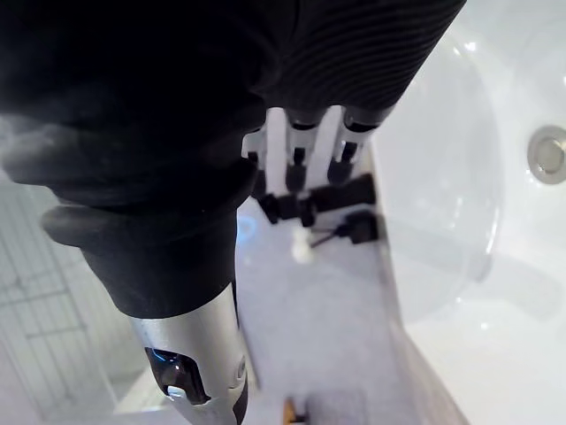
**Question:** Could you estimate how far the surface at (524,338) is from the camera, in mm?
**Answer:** 270

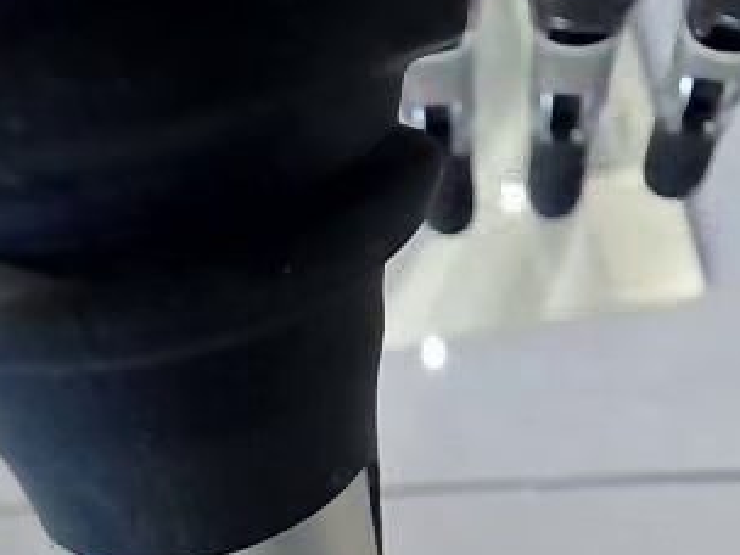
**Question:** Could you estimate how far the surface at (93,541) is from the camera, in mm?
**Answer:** 71

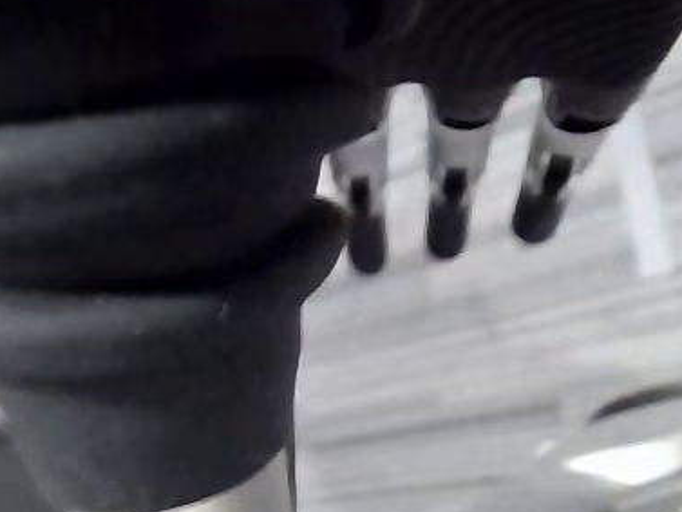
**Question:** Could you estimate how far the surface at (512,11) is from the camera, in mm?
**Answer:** 71

